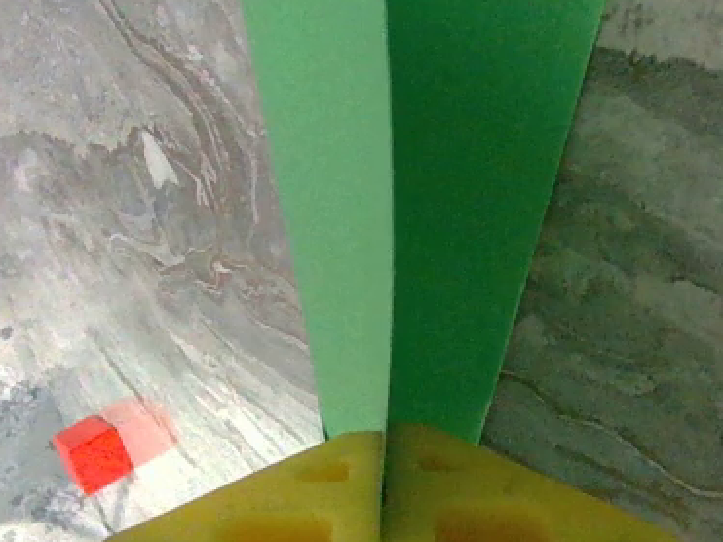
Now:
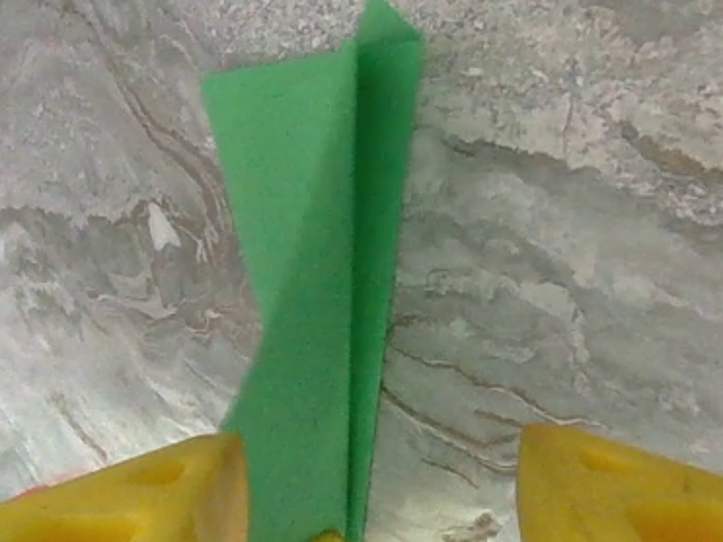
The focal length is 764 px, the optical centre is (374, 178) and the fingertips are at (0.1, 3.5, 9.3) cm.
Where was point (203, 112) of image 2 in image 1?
[182, 10]
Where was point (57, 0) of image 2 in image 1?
out of view
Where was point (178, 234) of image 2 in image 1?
[175, 170]
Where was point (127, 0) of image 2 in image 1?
out of view
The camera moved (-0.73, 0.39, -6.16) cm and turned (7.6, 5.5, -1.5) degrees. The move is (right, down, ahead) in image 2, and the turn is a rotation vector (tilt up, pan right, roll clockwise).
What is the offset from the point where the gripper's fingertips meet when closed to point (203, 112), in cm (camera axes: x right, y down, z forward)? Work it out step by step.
Same point in image 1: (182, 10)
Lens distortion: small
With the camera's turn undone = (182, 10) rotated by (-7.6, -5.5, 1.5) degrees = (110, 105)
Shift in x = 110 - 203 = -93 px
Pixels from centre = 110 - 374 = -264 px
Depth = (focal length · move right - pixels from centre · move ahead) / shift = (764 · (-0.73) - (-264) · (-6.16)) / (-93) = (-557.72 - 1626.24) / (-93) = -2183.96 / (-93) = 23.5 cm
Right of the camera = (x - centre x) · depth / focal length = (203 - 374) · 23.5 / 764 = -5.3 cm
Down from the camera = (y - centre y) · depth / focal length = (112 - 178) · 23.5 / 764 = -2.0 cm
From the fingertips = (right, down, depth) - fingertips = (-5.3, -2.0, 23.5) - (0.1, 3.5, 9.3) = (-5.4, -5.5, 14.2) cm
Between the fingers? no
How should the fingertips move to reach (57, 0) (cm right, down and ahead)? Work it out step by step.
Same point in image 1: out of view, so can't triangulate
Estimated depth ≈ 29.0 cm
Right of the camera ≈ -12.2 cm
Down from the camera ≈ -6.8 cm
From the fingertips = (right, down, depth) - fingertips = (-12.2, -6.8, 29.0) - (0.1, 3.5, 9.3) = (-12.3, -10.3, 19.7) cm
Between the fingers? no
